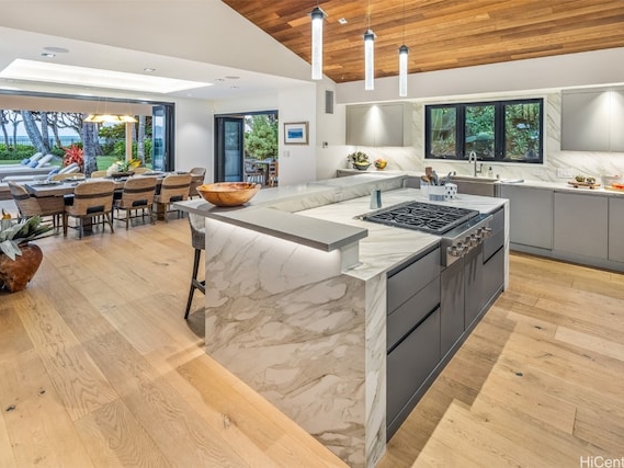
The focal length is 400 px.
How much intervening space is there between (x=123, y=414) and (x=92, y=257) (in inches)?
143

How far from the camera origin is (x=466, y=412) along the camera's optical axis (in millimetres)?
2188

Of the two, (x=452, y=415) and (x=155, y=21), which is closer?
(x=452, y=415)

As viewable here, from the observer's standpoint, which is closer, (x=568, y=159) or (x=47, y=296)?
(x=47, y=296)

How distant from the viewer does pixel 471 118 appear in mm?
6059

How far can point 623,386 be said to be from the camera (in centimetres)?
241

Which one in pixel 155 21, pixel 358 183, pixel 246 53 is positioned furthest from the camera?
pixel 246 53

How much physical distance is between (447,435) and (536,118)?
4907 mm

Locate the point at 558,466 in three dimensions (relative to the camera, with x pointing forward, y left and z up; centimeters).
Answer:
(180, -112, -106)

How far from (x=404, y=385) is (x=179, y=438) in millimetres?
1171

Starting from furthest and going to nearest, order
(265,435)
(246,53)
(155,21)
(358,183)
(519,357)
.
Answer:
(246,53)
(155,21)
(358,183)
(519,357)
(265,435)

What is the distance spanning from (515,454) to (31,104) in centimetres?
1077

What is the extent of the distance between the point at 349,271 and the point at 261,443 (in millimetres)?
978

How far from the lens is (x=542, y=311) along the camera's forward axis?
11.5 feet

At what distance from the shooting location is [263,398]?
2.33m

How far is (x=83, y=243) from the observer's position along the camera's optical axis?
594cm

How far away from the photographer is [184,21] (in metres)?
4.84

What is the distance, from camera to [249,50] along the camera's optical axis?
5.59 metres

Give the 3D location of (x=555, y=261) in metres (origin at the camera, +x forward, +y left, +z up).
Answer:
(4.95, -3.04, -0.34)

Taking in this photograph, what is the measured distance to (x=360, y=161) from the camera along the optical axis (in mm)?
7259

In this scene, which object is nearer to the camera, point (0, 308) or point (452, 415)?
point (452, 415)

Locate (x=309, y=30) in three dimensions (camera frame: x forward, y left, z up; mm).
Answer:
(5314, 27, 2707)

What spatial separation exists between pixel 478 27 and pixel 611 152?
2.17 meters
